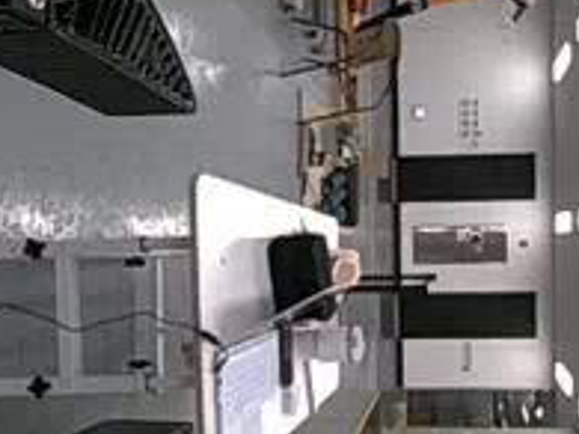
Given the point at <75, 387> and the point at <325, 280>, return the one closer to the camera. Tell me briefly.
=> The point at <75, 387> is in front.
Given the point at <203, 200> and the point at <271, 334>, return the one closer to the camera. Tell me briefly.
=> The point at <203, 200> is in front.
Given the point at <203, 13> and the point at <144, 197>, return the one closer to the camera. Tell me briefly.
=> The point at <144, 197> is in front.
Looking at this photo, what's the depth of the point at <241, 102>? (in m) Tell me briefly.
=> Somewhere near 3.55 metres.
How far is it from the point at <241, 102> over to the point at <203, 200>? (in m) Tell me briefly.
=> They're about 2.40 metres apart.
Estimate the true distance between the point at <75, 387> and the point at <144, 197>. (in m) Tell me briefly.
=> approx 1.25 metres
